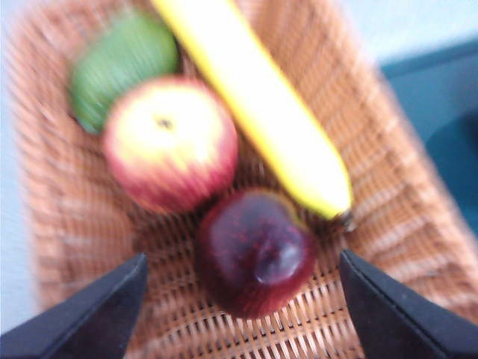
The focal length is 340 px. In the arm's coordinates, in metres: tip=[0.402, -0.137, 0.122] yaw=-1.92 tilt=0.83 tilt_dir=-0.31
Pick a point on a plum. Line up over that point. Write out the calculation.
Plum: pixel (254, 258)
Where the gripper would land: (250, 277)
Offset right in the image ≈ 0.002 m
Offset up in the image ≈ 0.007 m
Image right, in the arm's axes = (cos(yaw), sin(yaw)) = (cos(-1.92), sin(-1.92)) = (-0.342, -0.940)
Image up, in the arm's axes = (-sin(yaw), cos(yaw)) = (0.940, -0.342)
Move = offset right × image right + offset up × image up = 0.002 × (-0.342, -0.940) + 0.007 × (0.940, -0.342) = (0.006, -0.004) m
Target = tip + move = (0.402, -0.137) + (0.006, -0.004) = (0.408, -0.141) m
Distance to move = √(0.006² + (-0.004)²) = 0.007 m
Already lined up (within 0.02 m)? 0.007 < 0.02, so yes
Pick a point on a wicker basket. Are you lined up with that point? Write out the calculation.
Wicker basket: pixel (388, 224)
Where the gripper would land: (250, 277)
Offset right in the image ≈ 0.074 m
Offset up in the image ≈ 0.032 m
Image right, in the arm's axes = (cos(yaw), sin(yaw)) = (cos(-1.92), sin(-1.92)) = (-0.342, -0.940)
Image up, in the arm's axes = (-sin(yaw), cos(yaw)) = (0.940, -0.342)
Move = offset right × image right + offset up × image up = 0.074 × (-0.342, -0.940) + 0.032 × (0.940, -0.342) = (0.005, -0.081) m
Target = tip + move = (0.402, -0.137) + (0.005, -0.081) = (0.407, -0.218) m
Distance to move = √(0.005² + (-0.081)²) = 0.081 m
Lined up (within 0.02 m)? 0.081 ≥ 0.02, so no
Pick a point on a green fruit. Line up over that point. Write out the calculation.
Green fruit: pixel (123, 63)
Where the gripper would land: (250, 277)
Offset right in the image ≈ -0.072 m
Offset up in the image ≈ 0.121 m
Image right, in the arm's axes = (cos(yaw), sin(yaw)) = (cos(-1.92), sin(-1.92)) = (-0.342, -0.940)
Image up, in the arm's axes = (-sin(yaw), cos(yaw)) = (0.940, -0.342)
Move = offset right × image right + offset up × image up = -0.072 × (-0.342, -0.940) + 0.121 × (0.940, -0.342) = (0.138, 0.026) m
Target = tip + move = (0.402, -0.137) + (0.138, 0.026) = (0.540, -0.111) m
Distance to move = √(0.138² + 0.026²) = 0.140 m
Already lined up (within 0.02 m)? 0.140 ≥ 0.02, so no
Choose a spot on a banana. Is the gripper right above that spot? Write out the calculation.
Banana: pixel (254, 97)
Where the gripper would land: (250, 277)
Offset right in the image ≈ 0.003 m
Offset up in the image ≈ 0.102 m
Image right, in the arm's axes = (cos(yaw), sin(yaw)) = (cos(-1.92), sin(-1.92)) = (-0.342, -0.940)
Image up, in the arm's axes = (-sin(yaw), cos(yaw)) = (0.940, -0.342)
Move = offset right × image right + offset up × image up = 0.003 × (-0.342, -0.940) + 0.102 × (0.940, -0.342) = (0.095, -0.038) m
Target = tip + move = (0.402, -0.137) + (0.095, -0.038) = (0.497, -0.175) m
Distance to move = √(0.095² + (-0.038)²) = 0.102 m
Lined up (within 0.02 m)? 0.102 ≥ 0.02, so no
